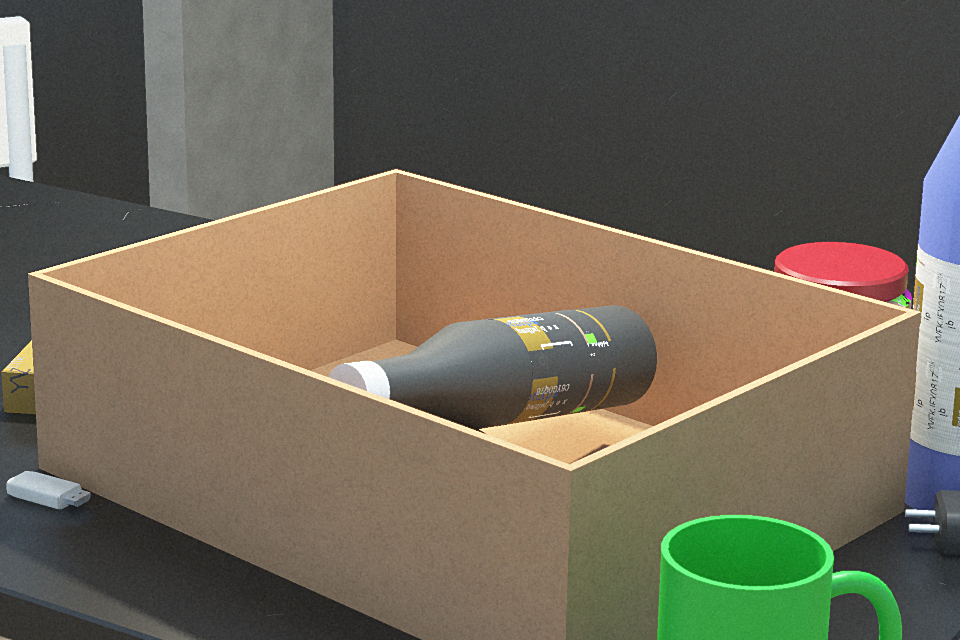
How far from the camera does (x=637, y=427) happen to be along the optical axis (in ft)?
4.559

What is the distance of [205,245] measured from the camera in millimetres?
1376

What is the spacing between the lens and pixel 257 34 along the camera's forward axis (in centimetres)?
326.1

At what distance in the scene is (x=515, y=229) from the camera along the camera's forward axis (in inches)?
56.28

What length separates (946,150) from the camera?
123.4 cm

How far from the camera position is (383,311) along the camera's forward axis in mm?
1513

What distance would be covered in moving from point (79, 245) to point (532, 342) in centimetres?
57.7

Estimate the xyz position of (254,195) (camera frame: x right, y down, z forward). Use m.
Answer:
(-0.331, -0.183, 3.330)

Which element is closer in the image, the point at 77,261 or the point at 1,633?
the point at 1,633

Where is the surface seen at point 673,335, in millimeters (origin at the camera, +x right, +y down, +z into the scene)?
(116, 9, 1363)

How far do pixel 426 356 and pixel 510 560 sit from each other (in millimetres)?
171

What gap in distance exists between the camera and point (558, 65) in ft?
13.927

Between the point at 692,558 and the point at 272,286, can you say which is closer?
the point at 692,558

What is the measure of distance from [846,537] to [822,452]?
0.221 ft

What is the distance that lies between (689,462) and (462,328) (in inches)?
7.21

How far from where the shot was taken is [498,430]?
1.382 metres

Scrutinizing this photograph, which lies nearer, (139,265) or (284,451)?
(284,451)

